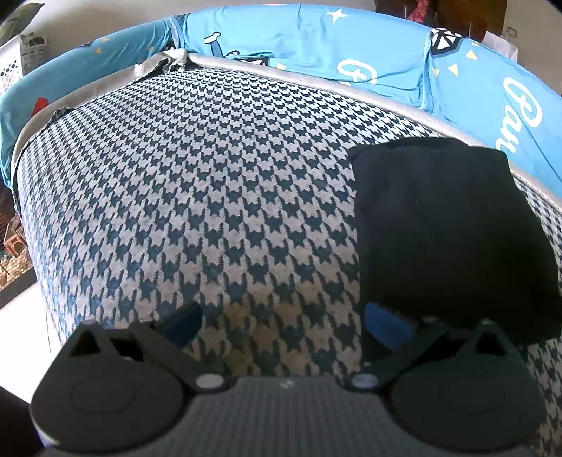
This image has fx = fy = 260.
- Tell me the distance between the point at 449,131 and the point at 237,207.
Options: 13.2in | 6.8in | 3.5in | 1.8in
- 13.2in
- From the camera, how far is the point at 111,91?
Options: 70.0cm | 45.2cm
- 45.2cm
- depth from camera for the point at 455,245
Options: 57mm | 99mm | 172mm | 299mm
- 172mm
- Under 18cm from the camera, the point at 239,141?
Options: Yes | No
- No
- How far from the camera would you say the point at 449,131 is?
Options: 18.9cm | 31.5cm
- 31.5cm
